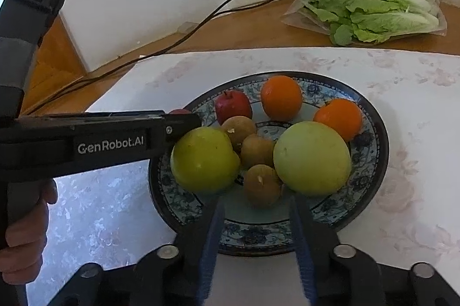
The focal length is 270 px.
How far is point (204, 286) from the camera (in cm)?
7.1
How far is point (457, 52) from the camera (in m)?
0.272
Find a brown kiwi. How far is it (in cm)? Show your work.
Pixel: (261, 183)
Edges: (252, 166), (271, 205)
Span in pixels = √((271 - 252)² + (205 - 166)²) = 43 px
Actual span ≈ 2.6 cm
Distance = focal length · actual span / span in pixels = 270 · 2.6 / 43 = 16.3 cm
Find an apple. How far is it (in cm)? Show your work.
Pixel: (232, 102)
Edges: (214, 109), (250, 101)
Span in pixels = √((250 - 214)² + (109 - 101)²) = 37 px
Actual span ≈ 2.9 cm
Distance = focal length · actual span / span in pixels = 270 · 2.9 / 37 = 21.2 cm
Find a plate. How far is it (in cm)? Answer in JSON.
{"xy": [251, 232], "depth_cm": 15.0}
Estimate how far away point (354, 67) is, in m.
0.277
